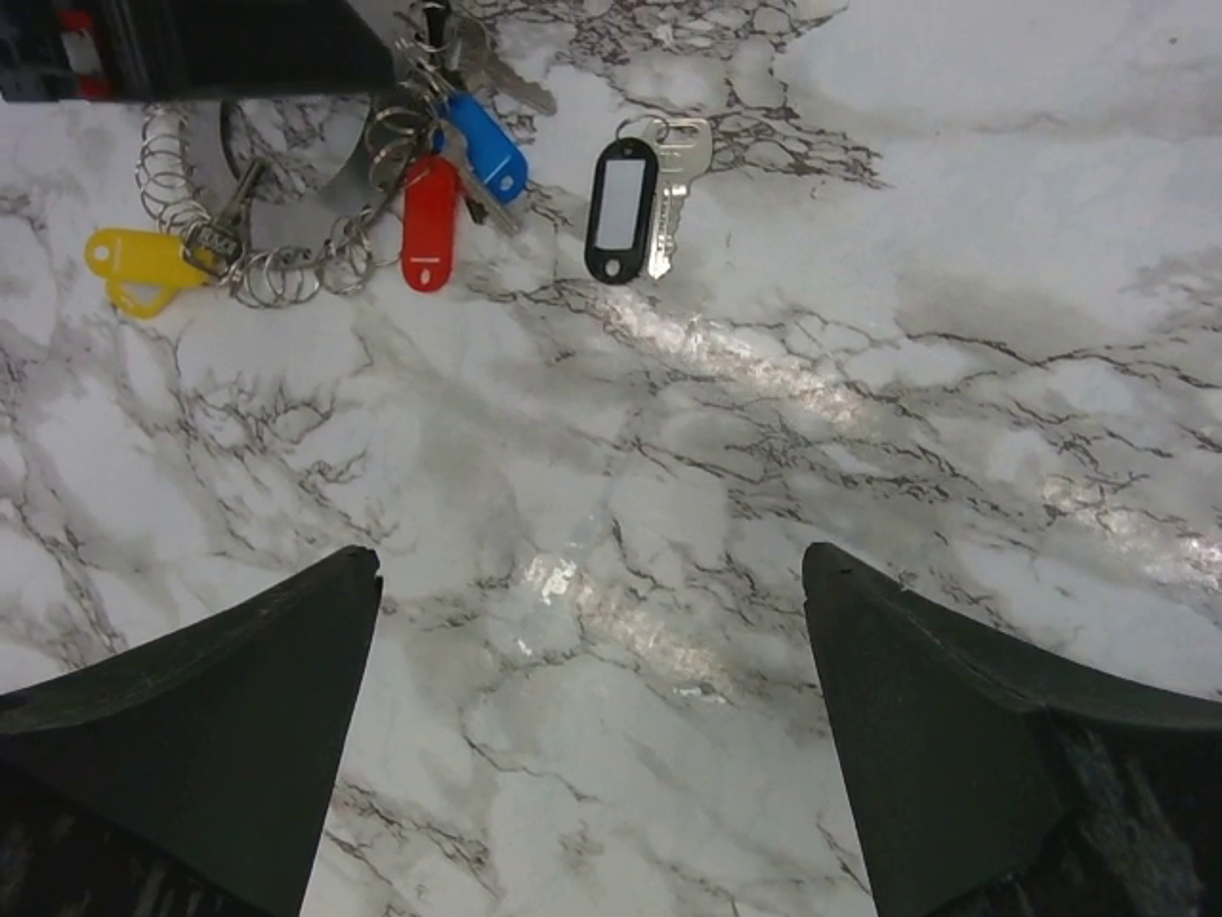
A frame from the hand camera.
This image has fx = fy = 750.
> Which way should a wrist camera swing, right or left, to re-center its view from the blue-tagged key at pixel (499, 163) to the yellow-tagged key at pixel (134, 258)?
left
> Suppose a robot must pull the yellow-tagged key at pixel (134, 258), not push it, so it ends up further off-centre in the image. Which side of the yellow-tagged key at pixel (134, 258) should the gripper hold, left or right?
left
